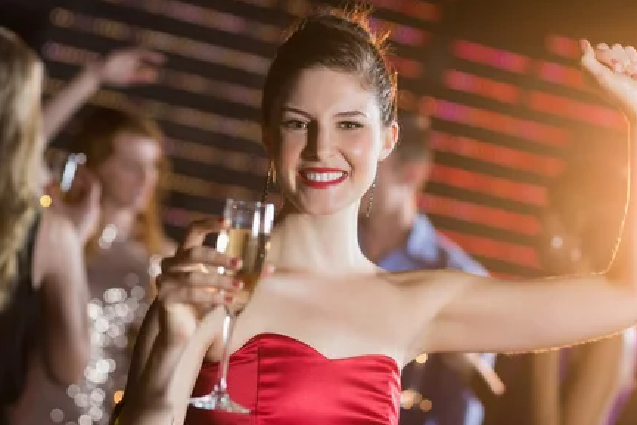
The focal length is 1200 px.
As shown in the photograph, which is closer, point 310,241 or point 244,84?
point 310,241

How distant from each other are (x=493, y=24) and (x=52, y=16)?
1.92 meters

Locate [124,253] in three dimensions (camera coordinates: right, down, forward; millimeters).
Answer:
(-585, 122, 3604)

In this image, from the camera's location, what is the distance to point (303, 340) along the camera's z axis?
1993 mm

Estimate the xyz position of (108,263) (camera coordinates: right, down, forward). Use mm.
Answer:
(-625, 151, 3554)

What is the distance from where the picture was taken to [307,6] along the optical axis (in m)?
5.08

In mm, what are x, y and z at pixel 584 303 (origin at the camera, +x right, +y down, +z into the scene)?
(451, 154, 2048)

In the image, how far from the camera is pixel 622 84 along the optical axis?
2018 mm

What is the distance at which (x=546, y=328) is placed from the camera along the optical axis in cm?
206

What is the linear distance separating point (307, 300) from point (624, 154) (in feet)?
12.2

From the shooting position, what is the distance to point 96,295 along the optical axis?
3.46 meters

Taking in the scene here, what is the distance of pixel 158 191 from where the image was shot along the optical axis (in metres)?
4.27

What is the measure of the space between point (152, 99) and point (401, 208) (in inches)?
53.0

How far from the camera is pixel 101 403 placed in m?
3.29

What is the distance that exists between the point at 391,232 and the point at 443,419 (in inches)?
25.8

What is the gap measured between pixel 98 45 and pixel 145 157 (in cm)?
109

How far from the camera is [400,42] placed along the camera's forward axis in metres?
5.22

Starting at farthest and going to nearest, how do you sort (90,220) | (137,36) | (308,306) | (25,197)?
(137,36) > (90,220) > (25,197) > (308,306)

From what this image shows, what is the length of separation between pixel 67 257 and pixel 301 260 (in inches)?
34.3

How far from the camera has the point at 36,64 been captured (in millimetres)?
2676

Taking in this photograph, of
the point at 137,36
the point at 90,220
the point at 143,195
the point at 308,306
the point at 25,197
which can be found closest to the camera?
the point at 308,306

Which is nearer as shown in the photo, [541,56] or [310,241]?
[310,241]

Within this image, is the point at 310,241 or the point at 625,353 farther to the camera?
the point at 625,353
